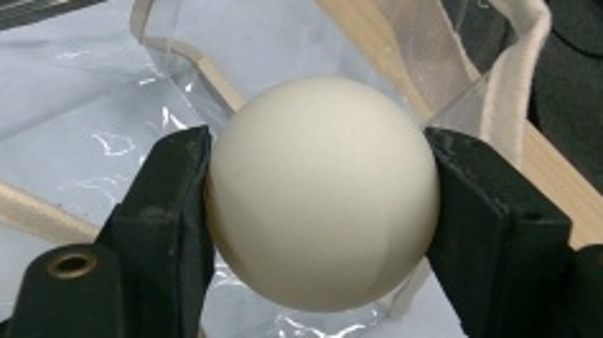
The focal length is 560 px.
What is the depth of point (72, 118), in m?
0.335
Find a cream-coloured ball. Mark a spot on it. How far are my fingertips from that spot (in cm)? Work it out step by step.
Where the fingertips would meet: at (315, 171), depth ~ 11.2 cm
Cream-coloured ball: at (321, 191), depth ~ 7.7 cm
Ahead = object depth - fingertip depth = 7.7 - 11.2 = -3.5 cm
Right of the fingertips ~ -0.2 cm
Down from the fingertips ~ 0.1 cm
Total distance = sqrt(ahead**2 + right**2 + down**2) = sqrt((-3.5)**2 + (-0.2)**2 + 0.1**2) = 3.5 cm
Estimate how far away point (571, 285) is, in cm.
6.7
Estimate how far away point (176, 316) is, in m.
0.071
